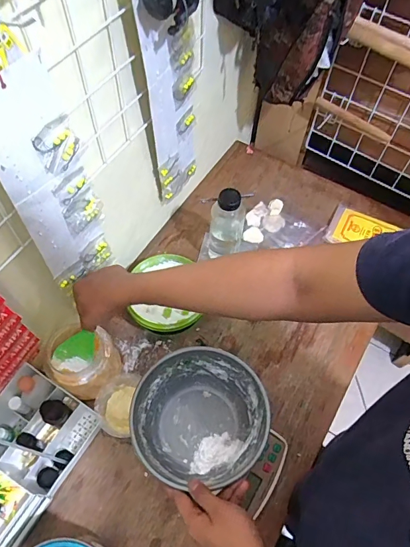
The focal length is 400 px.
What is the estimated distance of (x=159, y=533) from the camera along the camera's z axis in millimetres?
598

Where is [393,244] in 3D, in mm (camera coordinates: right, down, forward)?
(159, -23, 343)

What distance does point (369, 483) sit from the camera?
0.366 metres

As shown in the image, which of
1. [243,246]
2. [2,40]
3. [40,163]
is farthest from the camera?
[243,246]

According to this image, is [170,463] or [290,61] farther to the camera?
[290,61]

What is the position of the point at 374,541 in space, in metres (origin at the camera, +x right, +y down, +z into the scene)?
(0.144, 0.229, 0.327)

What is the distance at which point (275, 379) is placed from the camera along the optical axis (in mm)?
741

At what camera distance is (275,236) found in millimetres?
894

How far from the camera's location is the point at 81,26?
45.4 cm

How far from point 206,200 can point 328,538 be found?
702mm

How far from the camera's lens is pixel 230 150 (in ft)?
3.358

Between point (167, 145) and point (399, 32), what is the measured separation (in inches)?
17.71

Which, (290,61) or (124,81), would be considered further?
(290,61)

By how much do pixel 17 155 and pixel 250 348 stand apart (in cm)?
52.5

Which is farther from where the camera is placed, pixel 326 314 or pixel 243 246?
pixel 243 246

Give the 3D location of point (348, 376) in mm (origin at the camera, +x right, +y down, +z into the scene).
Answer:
(265, 195, 734)

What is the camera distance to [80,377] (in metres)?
0.632

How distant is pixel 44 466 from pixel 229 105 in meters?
0.800

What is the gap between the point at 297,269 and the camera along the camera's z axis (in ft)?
1.332

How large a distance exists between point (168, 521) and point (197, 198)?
2.158ft

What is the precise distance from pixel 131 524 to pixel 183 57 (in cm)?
70.9

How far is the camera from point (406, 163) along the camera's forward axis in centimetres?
89.9

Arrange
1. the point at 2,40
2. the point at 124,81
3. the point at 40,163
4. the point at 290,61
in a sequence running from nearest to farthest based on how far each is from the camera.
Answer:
the point at 2,40, the point at 40,163, the point at 124,81, the point at 290,61
